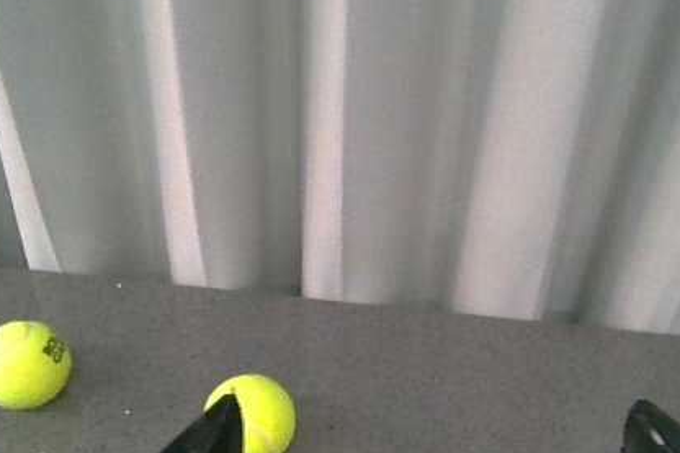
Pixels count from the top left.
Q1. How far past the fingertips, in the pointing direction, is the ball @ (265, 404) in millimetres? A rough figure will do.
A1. 277

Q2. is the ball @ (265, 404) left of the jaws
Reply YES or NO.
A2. YES.

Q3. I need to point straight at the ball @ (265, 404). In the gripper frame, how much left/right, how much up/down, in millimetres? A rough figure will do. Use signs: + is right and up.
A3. [-83, -246]

